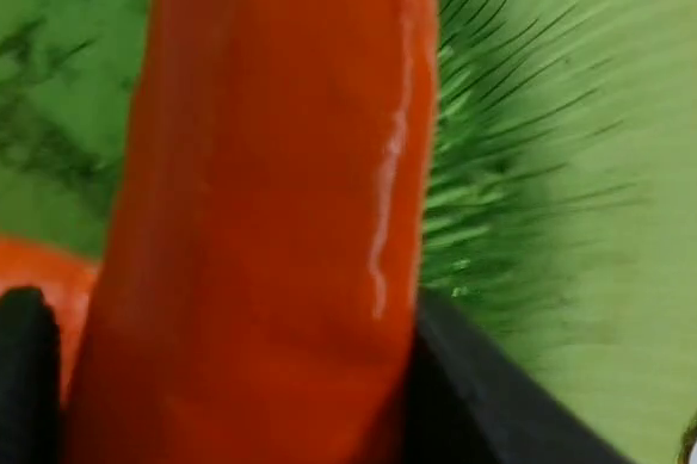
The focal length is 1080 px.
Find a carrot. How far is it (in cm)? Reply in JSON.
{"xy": [233, 406], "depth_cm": 9.3}
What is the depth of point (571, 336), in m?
0.241
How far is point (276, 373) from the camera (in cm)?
9.3
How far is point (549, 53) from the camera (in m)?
0.249
